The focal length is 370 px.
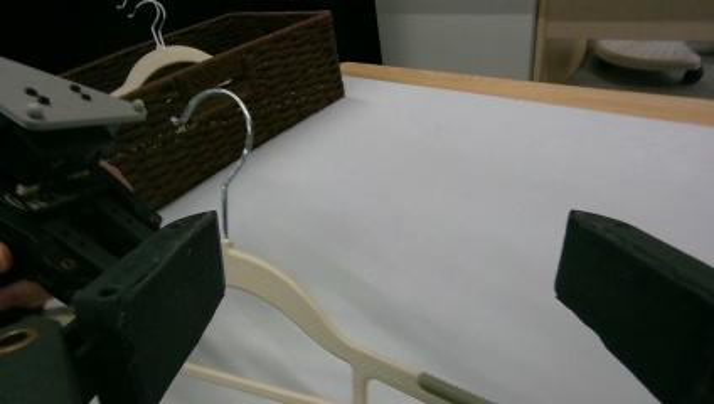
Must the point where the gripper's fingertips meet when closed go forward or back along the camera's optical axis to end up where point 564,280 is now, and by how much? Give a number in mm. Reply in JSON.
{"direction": "back", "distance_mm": 20}

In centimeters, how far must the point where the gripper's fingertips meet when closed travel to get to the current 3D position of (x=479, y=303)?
15.9

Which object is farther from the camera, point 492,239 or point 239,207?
point 239,207

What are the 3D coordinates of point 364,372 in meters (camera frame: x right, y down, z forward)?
(0.004, 0.078, 0.165)

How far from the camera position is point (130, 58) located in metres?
0.558

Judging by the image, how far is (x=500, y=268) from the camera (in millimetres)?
258

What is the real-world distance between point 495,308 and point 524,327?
0.77 inches

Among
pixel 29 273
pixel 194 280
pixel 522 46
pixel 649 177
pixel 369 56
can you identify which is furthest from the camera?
pixel 369 56

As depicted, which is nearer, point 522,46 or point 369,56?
point 522,46

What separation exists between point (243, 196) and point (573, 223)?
0.358 metres

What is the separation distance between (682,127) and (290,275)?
1.236 feet

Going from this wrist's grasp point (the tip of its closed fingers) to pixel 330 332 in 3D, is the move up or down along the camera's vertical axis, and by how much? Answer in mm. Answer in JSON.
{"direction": "down", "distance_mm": 53}

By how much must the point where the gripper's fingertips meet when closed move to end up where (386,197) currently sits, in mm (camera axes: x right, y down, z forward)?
(19, -10, 233)

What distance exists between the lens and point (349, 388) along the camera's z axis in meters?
0.215

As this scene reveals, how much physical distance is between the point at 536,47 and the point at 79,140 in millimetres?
1513

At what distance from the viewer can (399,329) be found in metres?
0.239

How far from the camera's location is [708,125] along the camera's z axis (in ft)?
1.164

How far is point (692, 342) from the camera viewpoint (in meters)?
0.062

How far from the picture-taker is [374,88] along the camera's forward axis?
552 millimetres

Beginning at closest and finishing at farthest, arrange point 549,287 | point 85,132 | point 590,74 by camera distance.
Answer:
1. point 85,132
2. point 549,287
3. point 590,74

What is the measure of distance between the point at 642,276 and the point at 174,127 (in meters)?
0.414

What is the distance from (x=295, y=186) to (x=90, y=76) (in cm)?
38.9

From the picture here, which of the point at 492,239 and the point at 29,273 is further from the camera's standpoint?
the point at 492,239

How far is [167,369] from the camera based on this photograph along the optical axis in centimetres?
6.8

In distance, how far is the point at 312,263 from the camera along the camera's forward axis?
0.300m

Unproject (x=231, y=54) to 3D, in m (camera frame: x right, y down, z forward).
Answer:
(-0.139, -0.163, 0.406)

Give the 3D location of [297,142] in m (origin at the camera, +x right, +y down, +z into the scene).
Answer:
(-0.076, -0.076, 0.469)
